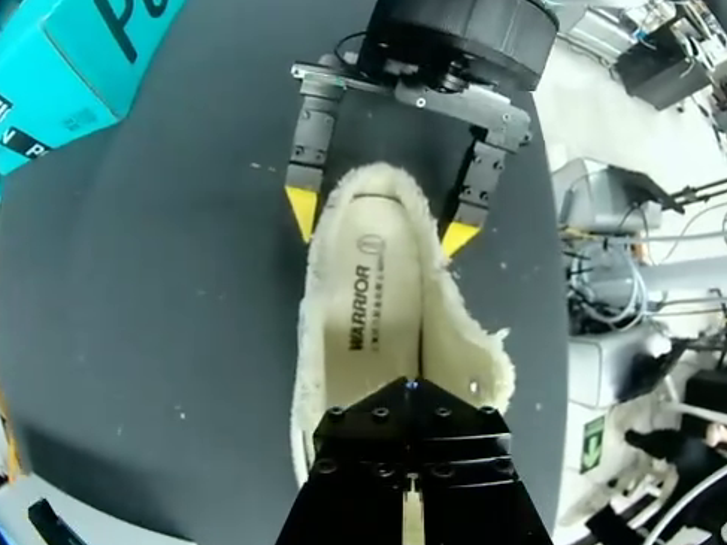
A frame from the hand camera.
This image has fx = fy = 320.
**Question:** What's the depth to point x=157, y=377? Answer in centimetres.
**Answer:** ~19.4 centimetres

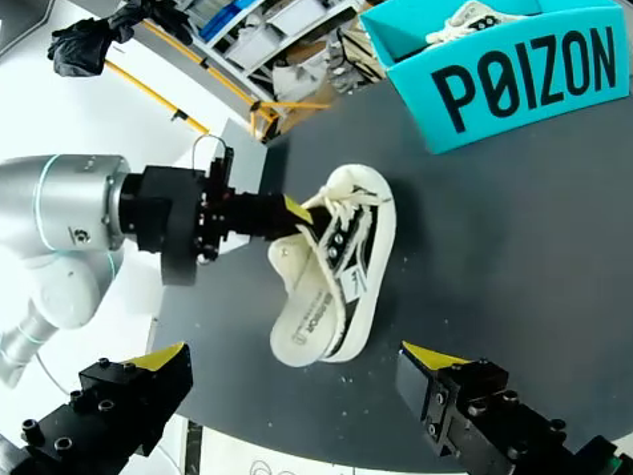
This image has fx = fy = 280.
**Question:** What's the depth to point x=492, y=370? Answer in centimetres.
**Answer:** ~6.8 centimetres

